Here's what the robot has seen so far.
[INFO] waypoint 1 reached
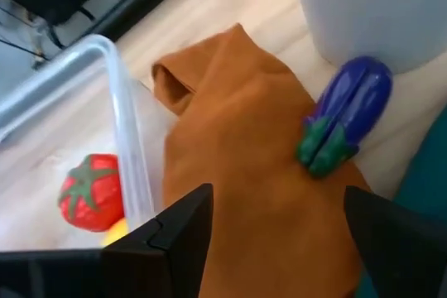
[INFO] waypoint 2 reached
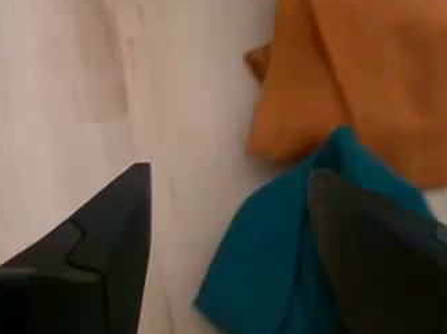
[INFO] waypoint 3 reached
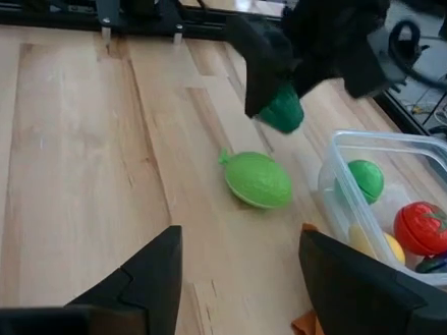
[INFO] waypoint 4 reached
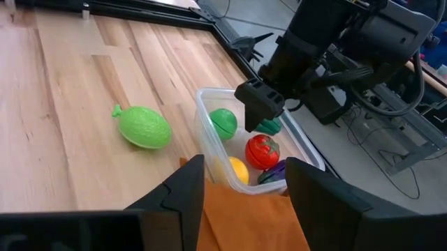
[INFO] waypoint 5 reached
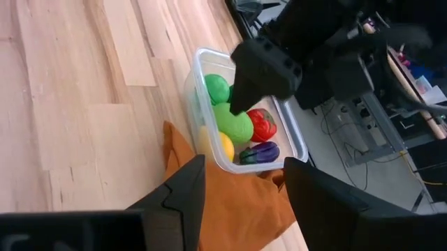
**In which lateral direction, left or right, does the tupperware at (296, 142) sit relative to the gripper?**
right

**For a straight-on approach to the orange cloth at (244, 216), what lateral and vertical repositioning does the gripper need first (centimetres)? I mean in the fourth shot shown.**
1.3 centimetres to the right, 11.6 centimetres down

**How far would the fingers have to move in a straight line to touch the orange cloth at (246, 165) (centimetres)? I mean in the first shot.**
2.9 centimetres

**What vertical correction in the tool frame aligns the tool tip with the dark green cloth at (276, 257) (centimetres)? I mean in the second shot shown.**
7.2 centimetres down

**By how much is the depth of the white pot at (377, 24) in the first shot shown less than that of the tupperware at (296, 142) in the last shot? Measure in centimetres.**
22.1 centimetres

